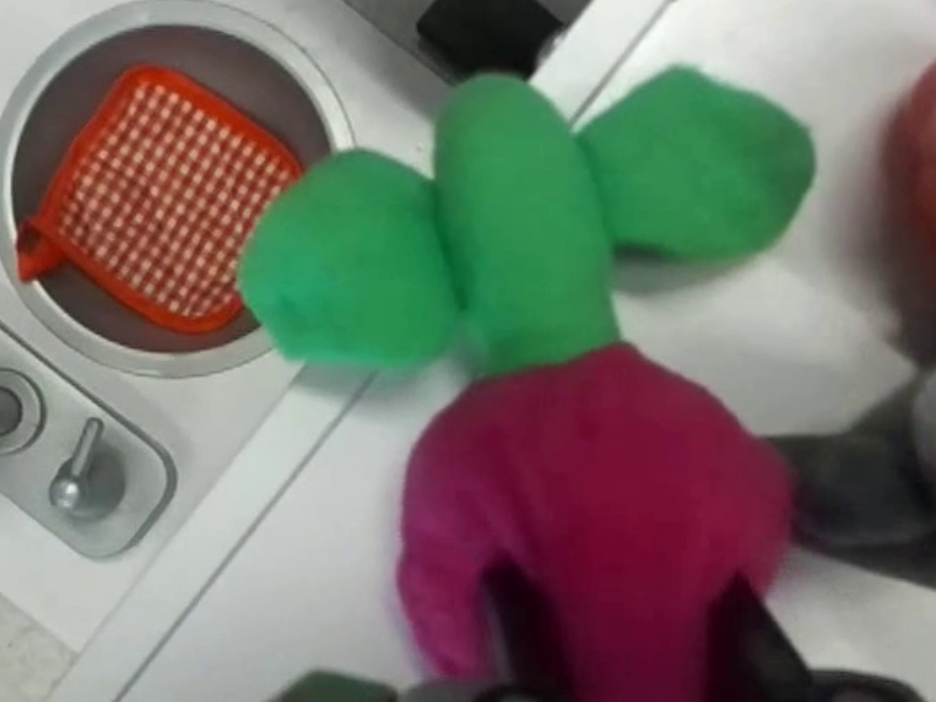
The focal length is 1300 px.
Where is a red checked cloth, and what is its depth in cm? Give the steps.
Pixel: (174, 174)
Edge pixels: (118, 299), (208, 90)
Apparent size = √((208 − 118)² + (299 − 90)²) = 228 px
True size ≈ 10.6 cm
Distance from the camera = focal length × true size / apparent size = 1300 × 10.6 / 228 = 60.4 cm
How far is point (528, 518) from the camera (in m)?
0.156
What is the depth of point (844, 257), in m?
0.196
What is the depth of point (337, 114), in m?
0.575
